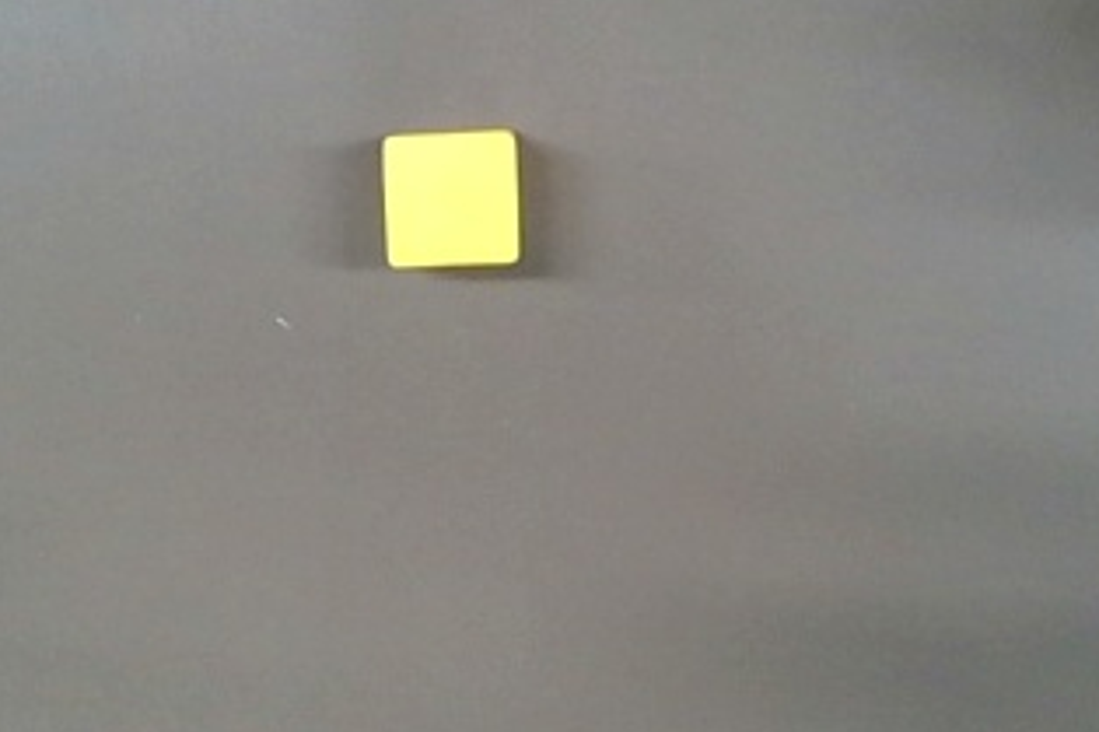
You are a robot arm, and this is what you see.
Prompt: What's the depth of the yellow block in this frame, in inches? Format: JSON
Response: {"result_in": 19.9}

Prompt: Ignore everything else; how wide is the yellow block, in inches? Format: JSON
Response: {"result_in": 1.9}

